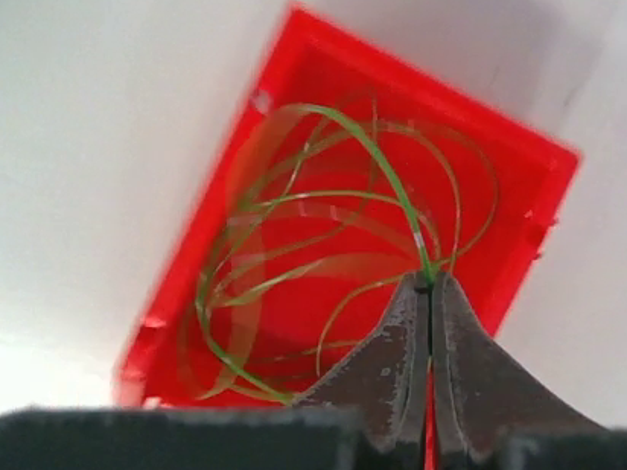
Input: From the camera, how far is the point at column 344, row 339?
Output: 31.8 centimeters, roughly.
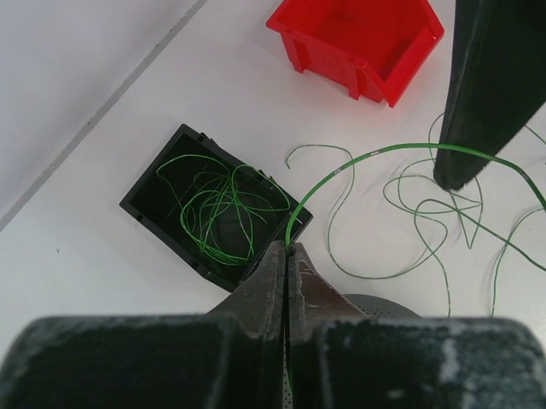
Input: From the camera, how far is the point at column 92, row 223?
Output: 52.7 centimeters, roughly.
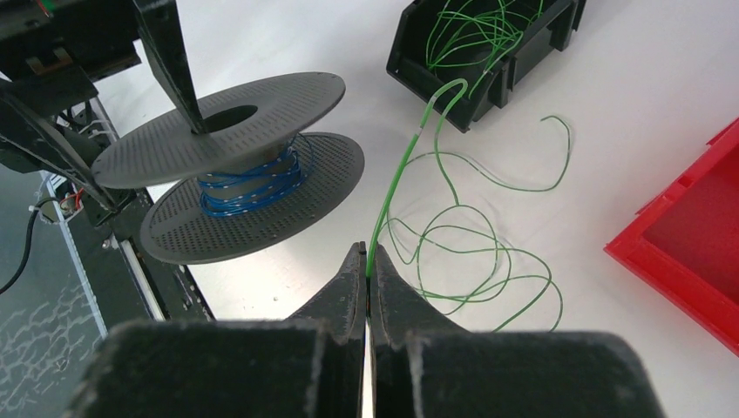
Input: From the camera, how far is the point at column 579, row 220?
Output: 34.1 centimeters, roughly.
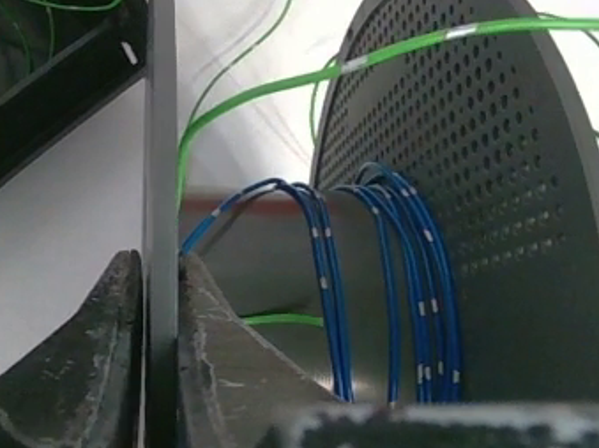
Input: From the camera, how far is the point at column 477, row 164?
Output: 16.1 centimeters, roughly.
